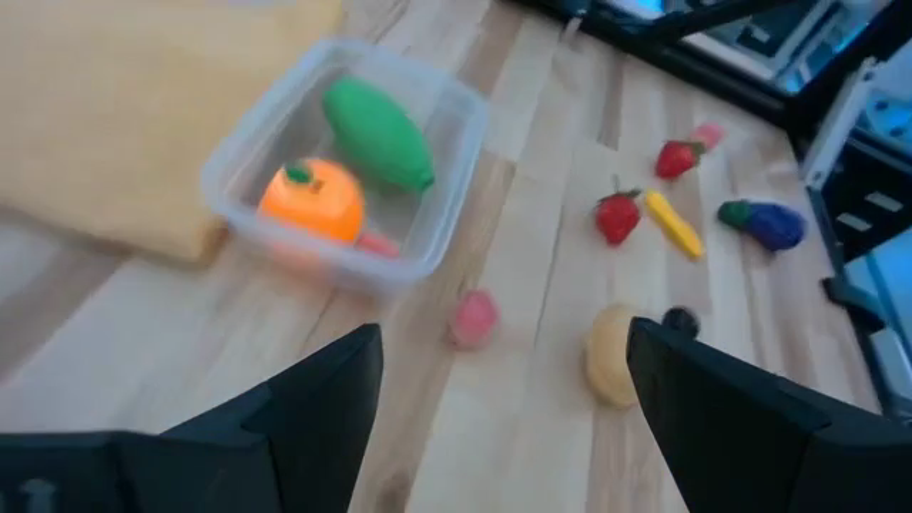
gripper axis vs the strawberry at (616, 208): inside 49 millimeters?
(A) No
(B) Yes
(A)
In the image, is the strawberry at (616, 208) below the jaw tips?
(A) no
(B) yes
(A)
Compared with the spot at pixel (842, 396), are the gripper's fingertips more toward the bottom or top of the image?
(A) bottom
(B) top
(B)
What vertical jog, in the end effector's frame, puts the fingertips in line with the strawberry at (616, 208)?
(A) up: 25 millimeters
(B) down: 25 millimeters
(B)
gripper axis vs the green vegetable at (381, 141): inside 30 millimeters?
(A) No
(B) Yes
(A)
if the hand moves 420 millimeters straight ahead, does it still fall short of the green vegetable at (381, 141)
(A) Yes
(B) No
(B)
